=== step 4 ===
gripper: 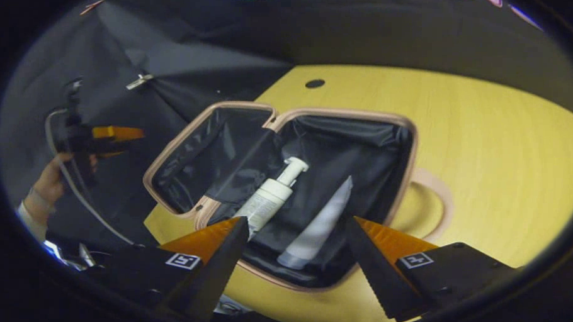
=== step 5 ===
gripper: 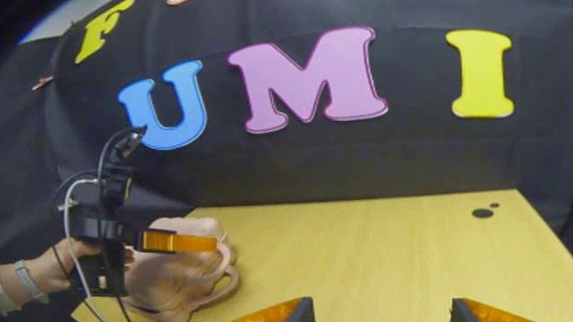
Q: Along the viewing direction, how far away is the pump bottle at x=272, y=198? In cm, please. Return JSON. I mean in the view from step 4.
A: {"estimate_cm": 27.5}
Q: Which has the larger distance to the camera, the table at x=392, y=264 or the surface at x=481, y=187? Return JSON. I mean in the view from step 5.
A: {"estimate": "surface at x=481, y=187"}
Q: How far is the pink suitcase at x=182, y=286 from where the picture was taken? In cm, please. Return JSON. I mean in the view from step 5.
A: {"estimate_cm": 44.3}
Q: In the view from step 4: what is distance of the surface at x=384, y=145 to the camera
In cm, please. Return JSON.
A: {"estimate_cm": 26.5}
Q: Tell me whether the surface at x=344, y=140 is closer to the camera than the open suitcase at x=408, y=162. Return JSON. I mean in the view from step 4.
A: {"estimate": false}
